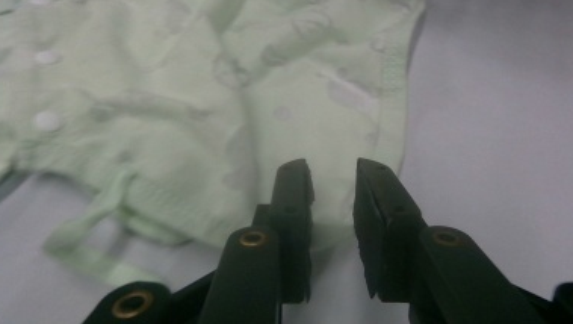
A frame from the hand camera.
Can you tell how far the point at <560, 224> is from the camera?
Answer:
Around 5.0 inches
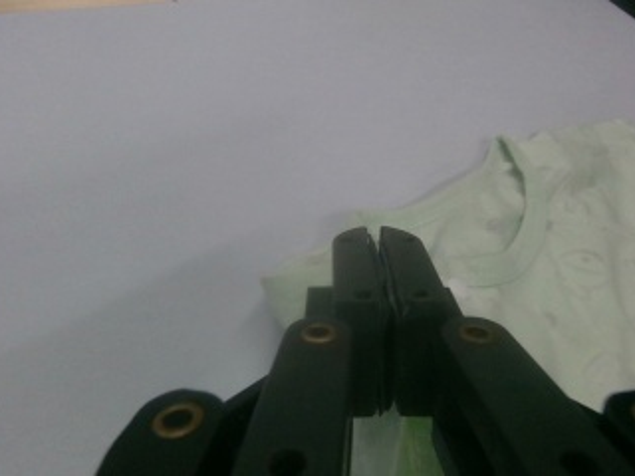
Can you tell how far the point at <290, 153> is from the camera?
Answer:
Around 7.2 inches
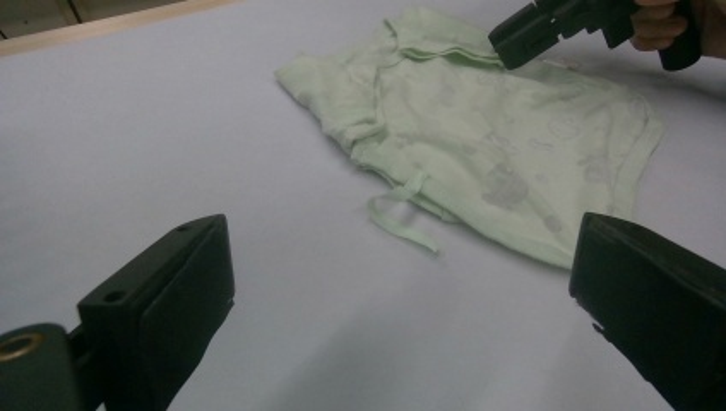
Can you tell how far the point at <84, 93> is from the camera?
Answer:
Around 10.2 inches
